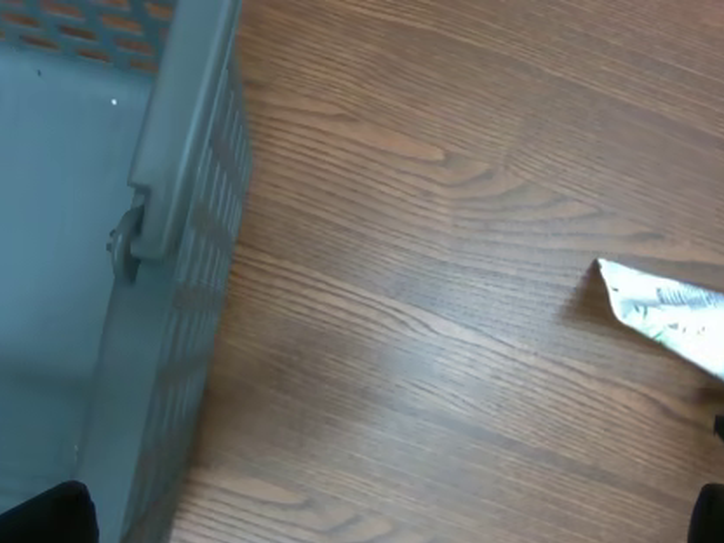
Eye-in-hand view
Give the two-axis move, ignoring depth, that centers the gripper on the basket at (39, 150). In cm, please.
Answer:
left by 24.9 / up by 0.1
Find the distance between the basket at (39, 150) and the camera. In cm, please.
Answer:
40.5
